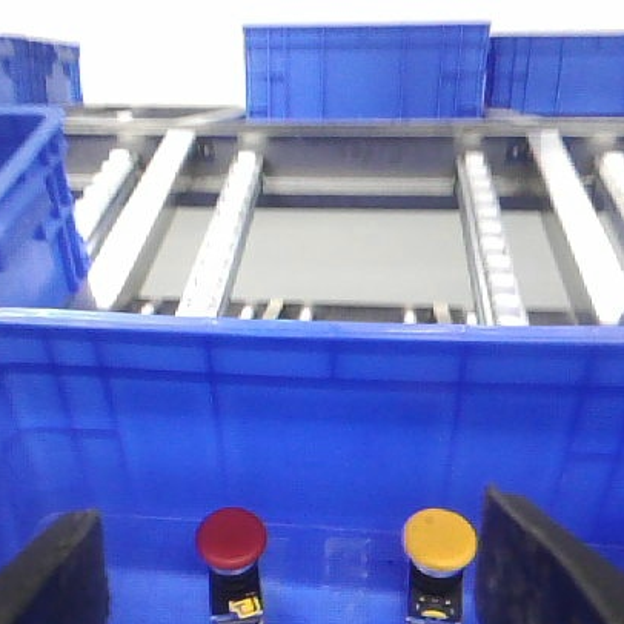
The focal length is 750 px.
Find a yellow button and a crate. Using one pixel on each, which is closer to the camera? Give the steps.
Yellow button: pixel (438, 537), depth ≈ 39.8 cm
Crate: pixel (308, 73), depth ≈ 133.4 cm
Compare the depths: 39.8 < 133.4
Answer: yellow button
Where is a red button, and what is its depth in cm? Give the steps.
Pixel: (229, 537)
Edge pixels: (197, 538), (266, 538)
Apparent span = 266 - 197 = 69 px
Real span ≈ 3.7 cm
Distance from the camera = focal length × real span / apparent span = 750 × 3.7 / 69 = 40.2 cm
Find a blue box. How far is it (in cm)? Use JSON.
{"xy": [547, 76], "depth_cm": 158.8}
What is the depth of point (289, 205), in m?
1.065
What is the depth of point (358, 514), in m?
0.486
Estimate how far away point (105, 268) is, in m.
0.775
